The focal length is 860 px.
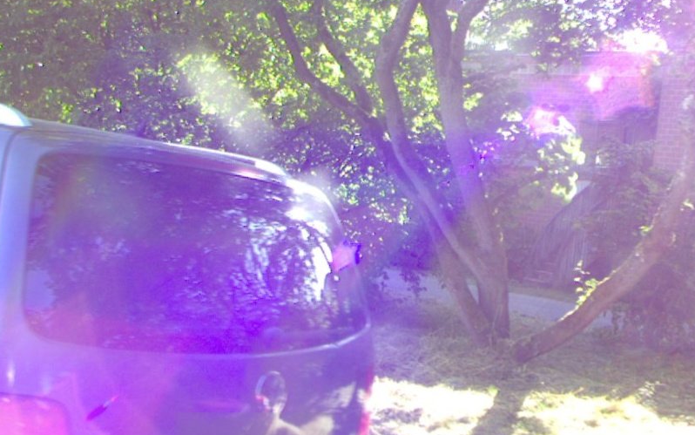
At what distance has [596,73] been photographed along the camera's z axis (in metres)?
22.1

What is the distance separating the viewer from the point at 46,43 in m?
8.04

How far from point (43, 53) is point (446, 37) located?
3.51m

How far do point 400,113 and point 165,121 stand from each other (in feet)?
6.92

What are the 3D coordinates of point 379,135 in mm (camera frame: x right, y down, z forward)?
(336, -792, 8590)

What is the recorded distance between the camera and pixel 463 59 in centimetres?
725

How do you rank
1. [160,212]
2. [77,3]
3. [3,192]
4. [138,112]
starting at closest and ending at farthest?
[3,192] < [160,212] < [138,112] < [77,3]

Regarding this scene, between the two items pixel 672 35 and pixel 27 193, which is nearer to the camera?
pixel 27 193

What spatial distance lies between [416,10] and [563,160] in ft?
10.8

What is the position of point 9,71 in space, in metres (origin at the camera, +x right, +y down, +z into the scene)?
(-2.89, -1.21, 7.65)

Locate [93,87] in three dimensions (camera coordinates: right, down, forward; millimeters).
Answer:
(-2207, -1096, 7730)

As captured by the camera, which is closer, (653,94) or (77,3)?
(77,3)

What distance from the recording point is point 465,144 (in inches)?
303

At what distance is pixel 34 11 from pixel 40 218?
599 centimetres

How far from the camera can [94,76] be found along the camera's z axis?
7.58 m

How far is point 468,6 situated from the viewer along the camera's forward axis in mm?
6326

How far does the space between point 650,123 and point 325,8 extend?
1363 centimetres

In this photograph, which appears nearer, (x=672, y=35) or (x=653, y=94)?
(x=672, y=35)

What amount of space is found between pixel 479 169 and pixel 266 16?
2.33 metres

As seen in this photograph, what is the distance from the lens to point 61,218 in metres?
1.95

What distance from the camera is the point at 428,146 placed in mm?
9341

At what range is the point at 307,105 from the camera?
33.4 ft

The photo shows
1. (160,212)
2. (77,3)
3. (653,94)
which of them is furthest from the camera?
(653,94)
